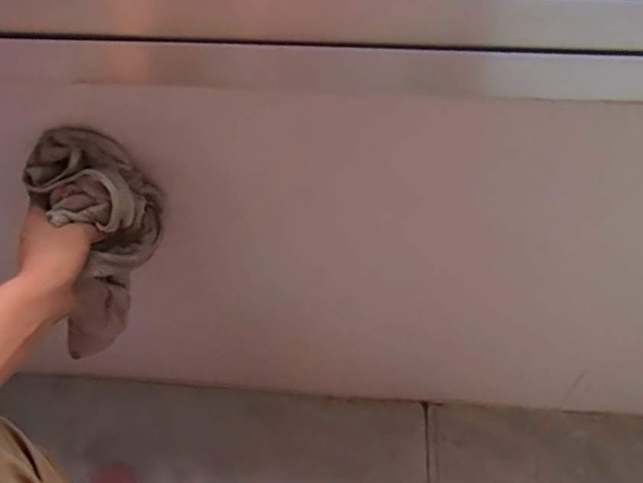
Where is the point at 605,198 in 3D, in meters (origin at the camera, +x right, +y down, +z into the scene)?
(0.518, -0.079, 1.074)

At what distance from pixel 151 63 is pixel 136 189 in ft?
0.467

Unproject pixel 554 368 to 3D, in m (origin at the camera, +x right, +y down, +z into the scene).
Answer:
(0.489, 0.267, 1.232)

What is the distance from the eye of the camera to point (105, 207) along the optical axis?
0.568 metres

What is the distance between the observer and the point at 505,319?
114.2 cm

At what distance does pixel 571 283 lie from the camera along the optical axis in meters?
1.142

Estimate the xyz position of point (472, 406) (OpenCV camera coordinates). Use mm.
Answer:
(262, 287, 1020)

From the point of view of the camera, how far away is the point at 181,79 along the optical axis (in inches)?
21.36

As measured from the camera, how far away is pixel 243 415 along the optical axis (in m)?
0.998

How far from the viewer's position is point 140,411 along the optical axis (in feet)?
3.238

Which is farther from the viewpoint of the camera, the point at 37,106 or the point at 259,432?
the point at 259,432

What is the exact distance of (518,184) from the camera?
3.355 feet

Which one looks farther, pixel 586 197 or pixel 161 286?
pixel 586 197

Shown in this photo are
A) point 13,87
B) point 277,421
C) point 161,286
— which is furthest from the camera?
point 277,421

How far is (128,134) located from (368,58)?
1.072ft

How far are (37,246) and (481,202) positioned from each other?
727 mm

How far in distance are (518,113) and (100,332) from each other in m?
0.699

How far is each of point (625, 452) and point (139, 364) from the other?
2.674ft

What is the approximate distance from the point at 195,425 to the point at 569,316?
74.9cm

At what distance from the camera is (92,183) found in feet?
1.859

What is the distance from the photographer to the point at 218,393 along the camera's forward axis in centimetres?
101.8

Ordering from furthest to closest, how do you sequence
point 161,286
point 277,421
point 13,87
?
point 277,421 > point 161,286 > point 13,87
